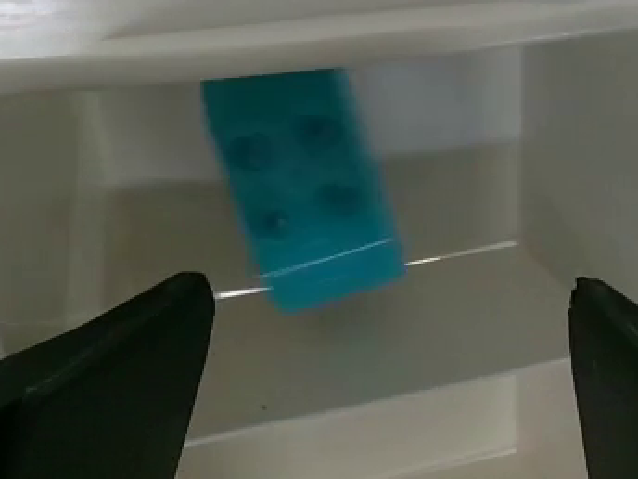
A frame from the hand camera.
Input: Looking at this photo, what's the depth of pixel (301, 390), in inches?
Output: Around 6.9 inches.
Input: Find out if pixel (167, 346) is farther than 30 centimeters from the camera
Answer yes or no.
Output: No.
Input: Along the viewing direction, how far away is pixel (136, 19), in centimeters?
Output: Depth: 19.0 centimeters.
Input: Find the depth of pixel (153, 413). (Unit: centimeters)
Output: 12.5 centimeters.
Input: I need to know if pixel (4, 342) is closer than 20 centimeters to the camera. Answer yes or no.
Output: Yes.
